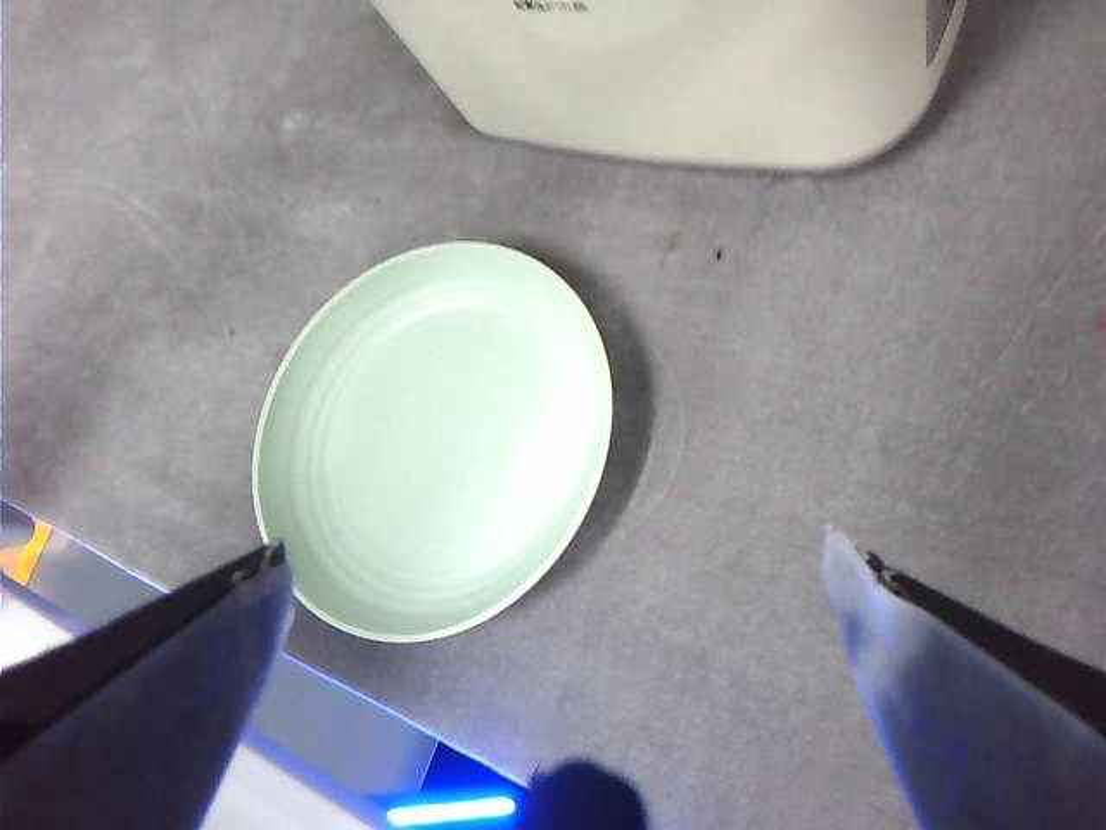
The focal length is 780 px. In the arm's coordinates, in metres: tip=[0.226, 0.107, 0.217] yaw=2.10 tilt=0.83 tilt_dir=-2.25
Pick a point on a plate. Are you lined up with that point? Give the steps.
Plate: at (431, 433)
Spot straight below the gripper: (746, 662)
Error right in the picture ≈ -0.147 m
Error up in the picture ≈ 0.114 m
Picture right, in the arm's axes = (cos(yaw), sin(yaw)) = (cos(2.10), sin(2.10)) = (-0.505, 0.863)
Picture up, in the arm's axes = (-sin(yaw), cos(yaw)) = (-0.863, -0.505)
Move = error right · picture right + error up · picture up = -0.147 · (-0.505, 0.863) + 0.114 · (-0.863, -0.505) = (-0.024, -0.184) m
Goal = tip + move = (0.226, 0.107) + (-0.024, -0.184) = (0.202, -0.077) m
Length of the move = √((-0.024)² + (-0.184)²) = 0.186 m
Lined up (within 0.02 m)? 0.186 ≥ 0.02, so no
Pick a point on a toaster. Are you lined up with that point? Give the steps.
Toaster: at (693, 87)
Spot straight below the gripper: (746, 662)
Error right in the picture ≈ 0.009 m, ignoring height (the point only appears left of the landing spot because of the viewpoint)
Error up in the picture ≈ 0.212 m
Picture right, in the arm's axes = (cos(yaw), sin(yaw)) = (cos(2.10), sin(2.10)) = (-0.505, 0.863)
Picture up, in the arm's axes = (-sin(yaw), cos(yaw)) = (-0.863, -0.505)
Move = error right · picture right + error up · picture up = 0.009 · (-0.505, 0.863) + 0.212 · (-0.863, -0.505) = (-0.188, -0.099) m
Goal = tip + move = (0.226, 0.107) + (-0.188, -0.099) = (0.038, 0.008) m
Length of the move = √((-0.188)² + (-0.099)²) = 0.212 m
Lined up (within 0.02 m)? 0.212 ≥ 0.02, so no
